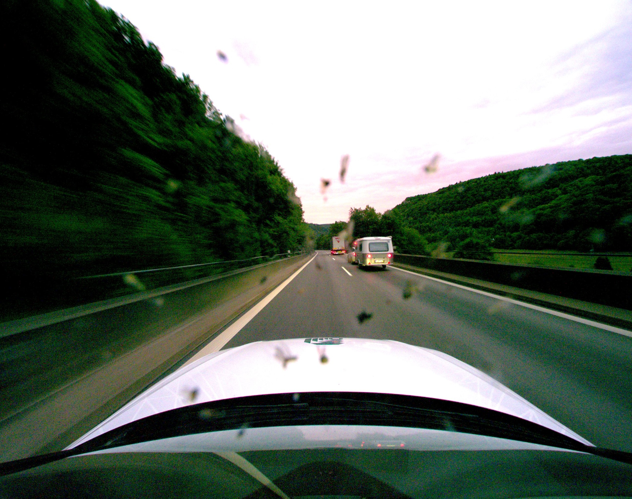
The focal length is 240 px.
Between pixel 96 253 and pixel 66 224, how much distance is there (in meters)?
1.43

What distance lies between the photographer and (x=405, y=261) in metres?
17.8

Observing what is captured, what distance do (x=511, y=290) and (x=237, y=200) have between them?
116 feet

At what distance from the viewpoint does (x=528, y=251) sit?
730 cm

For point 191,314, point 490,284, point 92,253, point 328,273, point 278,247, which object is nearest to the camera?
point 191,314

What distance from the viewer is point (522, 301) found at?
246 inches

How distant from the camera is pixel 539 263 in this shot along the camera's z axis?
7181mm

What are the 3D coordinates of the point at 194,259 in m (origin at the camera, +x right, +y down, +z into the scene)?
(-6.98, 0.60, 13.14)

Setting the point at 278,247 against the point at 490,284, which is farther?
the point at 278,247

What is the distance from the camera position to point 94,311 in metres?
2.84

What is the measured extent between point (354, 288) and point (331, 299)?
2021 millimetres

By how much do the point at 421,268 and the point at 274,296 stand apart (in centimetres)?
992

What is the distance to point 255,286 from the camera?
9.19 meters

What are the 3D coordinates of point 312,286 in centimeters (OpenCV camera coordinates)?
(-32, 154, 970)

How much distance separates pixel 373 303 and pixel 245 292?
165 inches

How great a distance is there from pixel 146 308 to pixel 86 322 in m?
0.92

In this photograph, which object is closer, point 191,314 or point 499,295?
point 191,314

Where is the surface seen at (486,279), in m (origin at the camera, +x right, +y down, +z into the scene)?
(6.27, 1.19, 8.92)

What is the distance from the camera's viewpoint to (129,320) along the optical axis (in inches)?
130

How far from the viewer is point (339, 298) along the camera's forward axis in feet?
23.5

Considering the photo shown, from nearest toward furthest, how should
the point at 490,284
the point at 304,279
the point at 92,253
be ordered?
the point at 92,253
the point at 490,284
the point at 304,279

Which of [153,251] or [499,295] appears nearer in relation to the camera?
[499,295]

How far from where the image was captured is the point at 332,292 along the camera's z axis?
826cm
